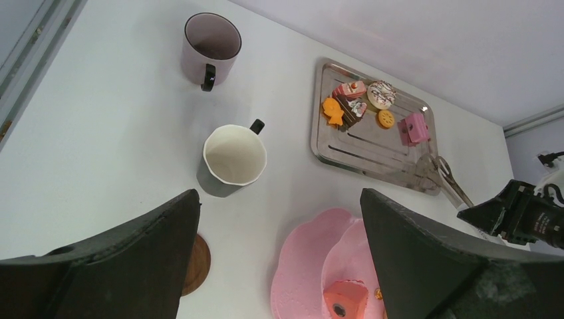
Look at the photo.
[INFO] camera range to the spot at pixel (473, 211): 51.8 centimetres
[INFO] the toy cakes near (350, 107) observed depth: 58.9 centimetres
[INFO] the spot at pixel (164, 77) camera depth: 48.3 centimetres
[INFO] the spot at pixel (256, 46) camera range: 58.6 centimetres
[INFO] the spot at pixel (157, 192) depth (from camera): 41.9 centimetres
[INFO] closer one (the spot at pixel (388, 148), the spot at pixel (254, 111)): the spot at pixel (254, 111)
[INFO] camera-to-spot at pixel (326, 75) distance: 64.0 centimetres
